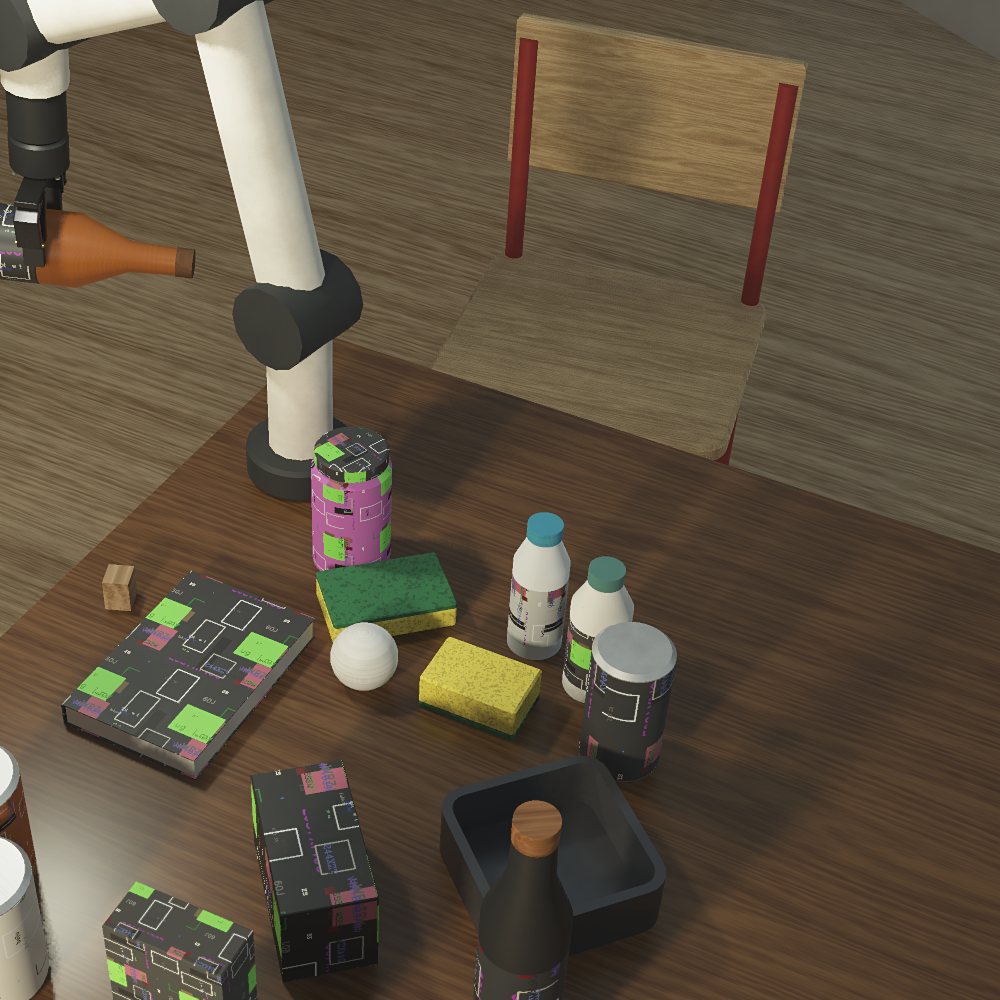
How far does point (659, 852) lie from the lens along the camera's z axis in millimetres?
1281

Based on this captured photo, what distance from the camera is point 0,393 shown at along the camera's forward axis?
3.031 m

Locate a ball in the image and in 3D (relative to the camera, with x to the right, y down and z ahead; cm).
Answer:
[364, 656], at (-11.1, 12.8, 135.9)

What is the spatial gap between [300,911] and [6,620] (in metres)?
1.585

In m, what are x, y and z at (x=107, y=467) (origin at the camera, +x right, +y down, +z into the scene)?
(-0.683, -0.057, 2.883)

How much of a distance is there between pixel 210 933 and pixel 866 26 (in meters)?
4.092

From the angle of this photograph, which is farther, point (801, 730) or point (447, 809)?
point (801, 730)

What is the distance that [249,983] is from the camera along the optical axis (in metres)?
1.000

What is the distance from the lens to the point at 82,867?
4.062 ft

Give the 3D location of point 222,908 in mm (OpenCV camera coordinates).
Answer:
(-204, 300, 1217)

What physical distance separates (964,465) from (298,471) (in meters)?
1.801

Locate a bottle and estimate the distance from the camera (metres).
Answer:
(539,590), 1.385 metres

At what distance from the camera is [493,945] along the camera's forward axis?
1047 mm

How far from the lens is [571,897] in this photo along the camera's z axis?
123.9 cm

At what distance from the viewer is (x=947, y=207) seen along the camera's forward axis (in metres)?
3.790

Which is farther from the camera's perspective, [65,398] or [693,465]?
[65,398]

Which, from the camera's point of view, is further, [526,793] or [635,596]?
[635,596]

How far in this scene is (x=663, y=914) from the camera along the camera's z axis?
1236mm

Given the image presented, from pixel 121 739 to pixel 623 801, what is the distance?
405 mm
